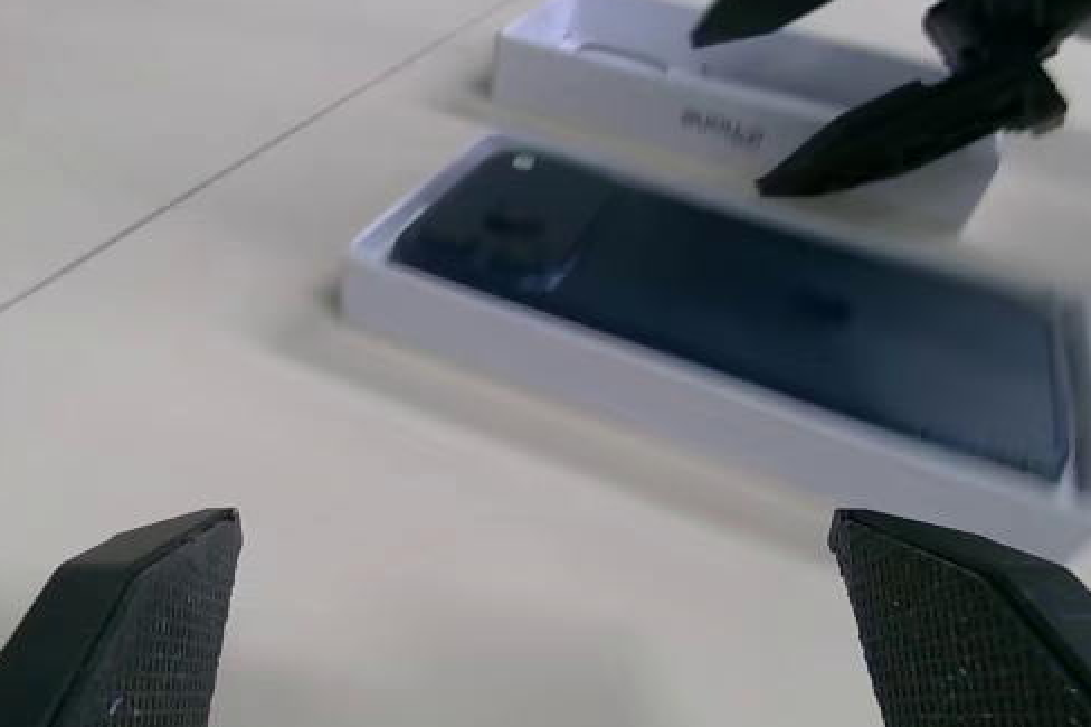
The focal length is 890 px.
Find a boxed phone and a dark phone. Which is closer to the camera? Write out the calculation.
Boxed phone: at (1045, 506), depth ≈ 17.5 cm
Dark phone: at (497, 233), depth ≈ 22.2 cm
Depths: 17.5 < 22.2
Closer: boxed phone
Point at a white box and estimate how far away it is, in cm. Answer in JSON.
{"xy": [861, 466], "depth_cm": 18.3}
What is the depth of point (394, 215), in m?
0.22
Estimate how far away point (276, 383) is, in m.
0.21
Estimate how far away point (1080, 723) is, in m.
0.06
